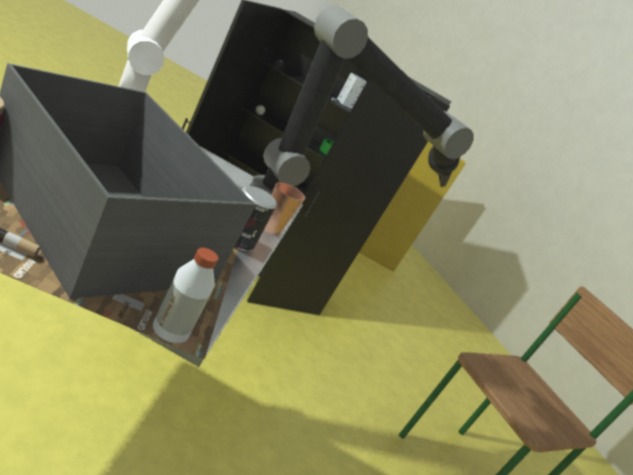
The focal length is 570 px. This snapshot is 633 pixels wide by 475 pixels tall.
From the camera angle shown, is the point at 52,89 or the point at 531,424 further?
the point at 531,424

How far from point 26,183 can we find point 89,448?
104.0 cm

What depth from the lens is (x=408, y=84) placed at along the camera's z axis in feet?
4.231

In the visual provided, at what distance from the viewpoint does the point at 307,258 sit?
8.505 feet

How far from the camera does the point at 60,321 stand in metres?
1.964

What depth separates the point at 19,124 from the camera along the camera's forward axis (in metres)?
0.877

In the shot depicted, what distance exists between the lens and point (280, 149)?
1335mm

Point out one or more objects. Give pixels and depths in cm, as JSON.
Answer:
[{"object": "battery", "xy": [15, 242], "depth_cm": 79.9}, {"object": "bottle", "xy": [186, 297], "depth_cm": 77.3}, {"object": "cup", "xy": [284, 207], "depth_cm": 121.4}]

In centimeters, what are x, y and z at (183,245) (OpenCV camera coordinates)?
(-20.2, 1.2, 86.1)

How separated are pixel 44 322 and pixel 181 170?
1202mm

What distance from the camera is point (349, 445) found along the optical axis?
2.163 m

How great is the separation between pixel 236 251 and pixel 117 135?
1.079 ft

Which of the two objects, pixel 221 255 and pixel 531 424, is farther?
pixel 531 424

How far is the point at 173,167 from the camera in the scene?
1043 millimetres

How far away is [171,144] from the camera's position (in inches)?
41.19

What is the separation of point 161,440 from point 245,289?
98.5cm

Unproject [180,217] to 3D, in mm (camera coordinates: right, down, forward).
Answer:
(-196, -29, 819)
